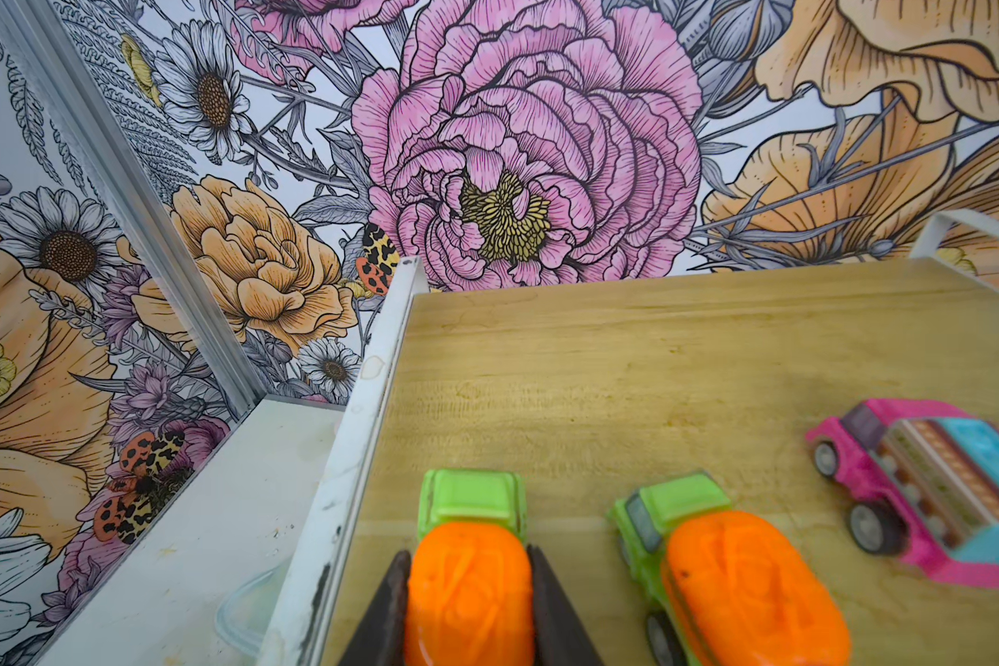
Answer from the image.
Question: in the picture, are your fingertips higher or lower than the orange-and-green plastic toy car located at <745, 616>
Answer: higher

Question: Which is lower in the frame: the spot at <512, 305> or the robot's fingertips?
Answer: the robot's fingertips

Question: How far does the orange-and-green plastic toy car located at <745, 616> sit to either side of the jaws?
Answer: 52 mm to the right

